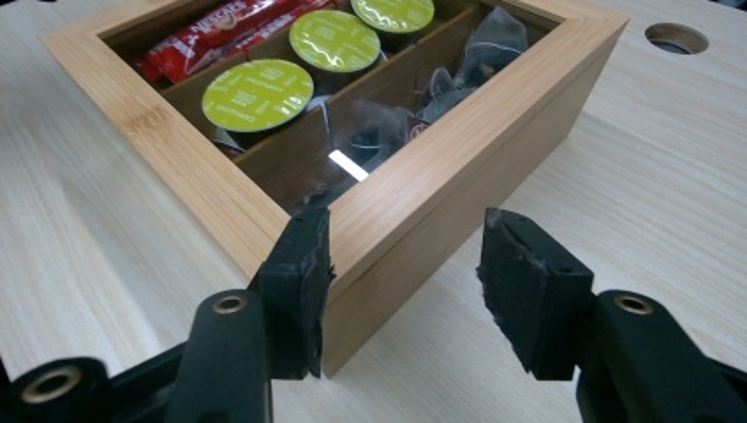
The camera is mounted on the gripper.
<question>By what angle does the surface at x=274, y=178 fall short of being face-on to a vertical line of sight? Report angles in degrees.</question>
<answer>87 deg</answer>
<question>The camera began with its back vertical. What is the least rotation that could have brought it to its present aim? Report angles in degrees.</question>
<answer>55 deg</answer>
